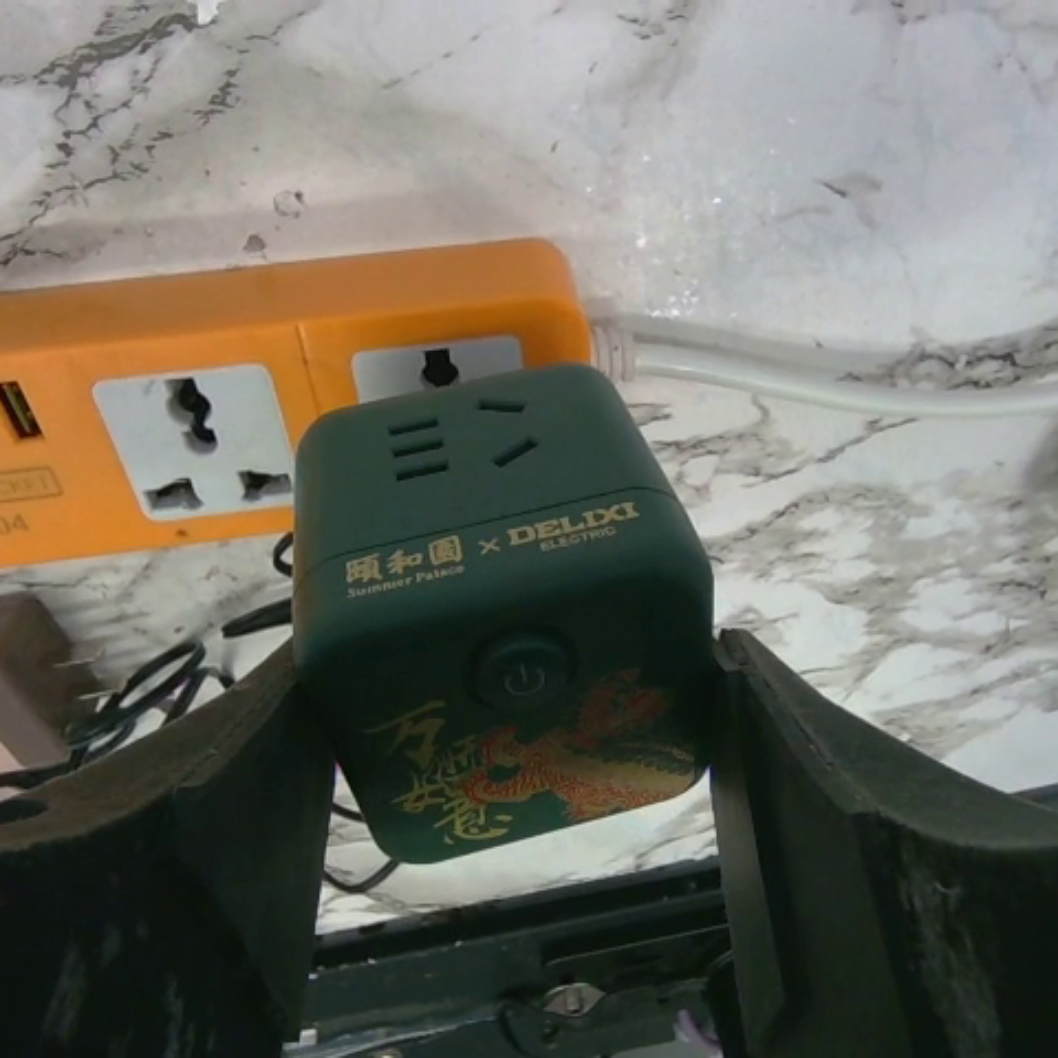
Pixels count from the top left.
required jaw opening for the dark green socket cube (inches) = 2.1
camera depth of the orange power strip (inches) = 6.7
